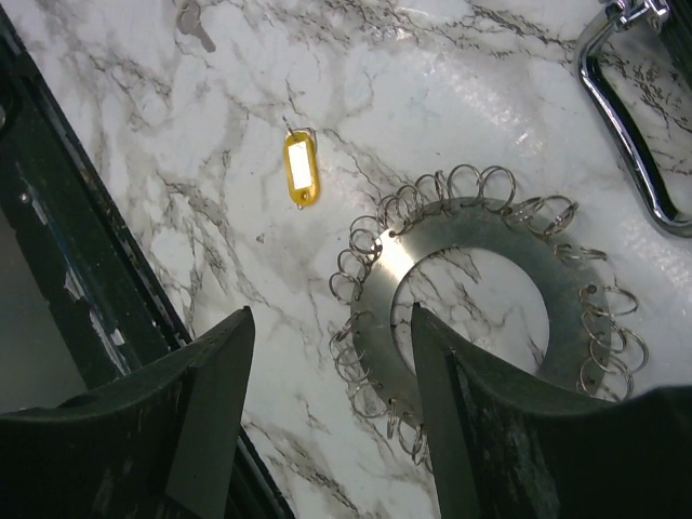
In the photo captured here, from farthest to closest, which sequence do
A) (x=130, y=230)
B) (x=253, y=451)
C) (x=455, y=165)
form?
(x=130, y=230) > (x=253, y=451) > (x=455, y=165)

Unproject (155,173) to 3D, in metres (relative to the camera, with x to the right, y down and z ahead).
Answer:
(-0.164, -0.075, 0.357)

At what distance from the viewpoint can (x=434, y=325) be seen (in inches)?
4.96

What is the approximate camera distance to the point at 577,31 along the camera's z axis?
205 millimetres

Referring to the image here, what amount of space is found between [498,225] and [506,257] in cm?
1.8

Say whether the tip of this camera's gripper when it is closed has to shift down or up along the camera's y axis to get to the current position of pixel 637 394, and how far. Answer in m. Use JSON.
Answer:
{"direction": "down", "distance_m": 0.043}

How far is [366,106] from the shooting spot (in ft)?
0.856

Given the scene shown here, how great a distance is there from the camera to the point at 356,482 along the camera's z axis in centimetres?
27.3

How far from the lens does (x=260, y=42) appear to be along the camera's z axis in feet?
0.982

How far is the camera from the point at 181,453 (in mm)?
84

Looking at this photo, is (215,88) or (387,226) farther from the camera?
(215,88)

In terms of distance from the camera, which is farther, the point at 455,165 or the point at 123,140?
the point at 123,140

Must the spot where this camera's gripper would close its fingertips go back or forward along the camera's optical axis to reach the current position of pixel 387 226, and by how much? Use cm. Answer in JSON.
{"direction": "forward", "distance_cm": 10.7}

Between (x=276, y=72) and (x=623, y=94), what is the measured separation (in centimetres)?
21.0

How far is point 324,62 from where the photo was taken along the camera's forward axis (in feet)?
0.899

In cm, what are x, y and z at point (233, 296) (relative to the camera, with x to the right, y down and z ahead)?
(-8.7, 2.6, 31.9)

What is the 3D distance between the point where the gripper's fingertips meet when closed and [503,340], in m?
0.120

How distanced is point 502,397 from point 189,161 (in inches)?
12.70

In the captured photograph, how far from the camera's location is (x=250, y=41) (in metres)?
0.303

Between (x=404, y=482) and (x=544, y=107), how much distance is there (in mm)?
226

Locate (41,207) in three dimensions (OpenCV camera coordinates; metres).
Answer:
(-0.325, -0.058, 0.444)

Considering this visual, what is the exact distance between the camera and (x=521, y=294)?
0.726 ft

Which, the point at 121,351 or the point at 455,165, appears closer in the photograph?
the point at 455,165

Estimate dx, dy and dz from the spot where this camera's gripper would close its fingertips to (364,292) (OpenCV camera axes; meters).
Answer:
(0.016, -0.001, 0.115)

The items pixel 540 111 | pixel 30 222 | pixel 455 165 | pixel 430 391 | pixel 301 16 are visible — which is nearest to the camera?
pixel 430 391

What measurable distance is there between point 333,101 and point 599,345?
206 millimetres

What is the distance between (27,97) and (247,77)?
31.8cm
